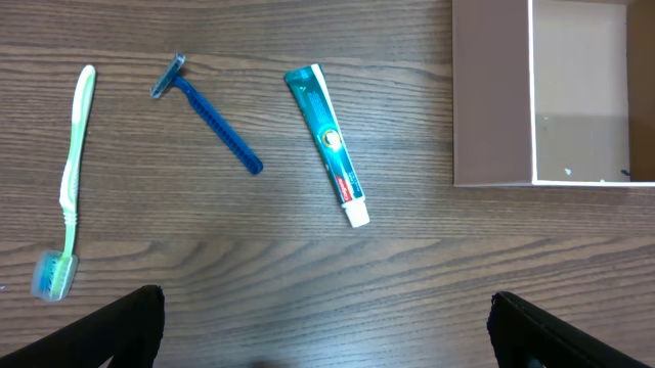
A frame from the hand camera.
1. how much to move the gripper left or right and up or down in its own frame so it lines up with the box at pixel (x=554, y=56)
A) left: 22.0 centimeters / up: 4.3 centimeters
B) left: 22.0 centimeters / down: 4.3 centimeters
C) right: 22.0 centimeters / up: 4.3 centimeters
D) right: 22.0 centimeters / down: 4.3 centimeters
C)
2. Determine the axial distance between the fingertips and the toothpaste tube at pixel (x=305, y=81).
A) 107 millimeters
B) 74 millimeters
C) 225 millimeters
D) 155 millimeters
C)
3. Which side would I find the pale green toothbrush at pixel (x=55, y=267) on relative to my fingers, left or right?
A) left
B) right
A)
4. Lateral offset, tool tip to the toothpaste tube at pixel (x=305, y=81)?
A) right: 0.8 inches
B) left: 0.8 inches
B)
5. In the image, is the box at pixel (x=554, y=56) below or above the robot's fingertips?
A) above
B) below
A)
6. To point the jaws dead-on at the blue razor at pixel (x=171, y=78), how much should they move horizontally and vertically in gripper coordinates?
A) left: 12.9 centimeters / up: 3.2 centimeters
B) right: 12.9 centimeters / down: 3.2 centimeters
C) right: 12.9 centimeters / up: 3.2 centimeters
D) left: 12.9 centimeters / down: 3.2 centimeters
A)
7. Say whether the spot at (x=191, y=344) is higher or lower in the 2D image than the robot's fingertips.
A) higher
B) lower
B)
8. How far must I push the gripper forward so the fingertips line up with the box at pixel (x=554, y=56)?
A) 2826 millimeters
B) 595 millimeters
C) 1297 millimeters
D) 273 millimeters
D)
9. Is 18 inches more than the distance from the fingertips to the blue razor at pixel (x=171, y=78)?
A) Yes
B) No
A)
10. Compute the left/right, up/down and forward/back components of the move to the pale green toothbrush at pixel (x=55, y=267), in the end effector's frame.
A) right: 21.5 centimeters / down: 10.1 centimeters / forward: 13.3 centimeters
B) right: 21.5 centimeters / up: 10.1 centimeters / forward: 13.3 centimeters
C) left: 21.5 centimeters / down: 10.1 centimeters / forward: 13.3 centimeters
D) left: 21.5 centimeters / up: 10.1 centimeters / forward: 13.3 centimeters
C)
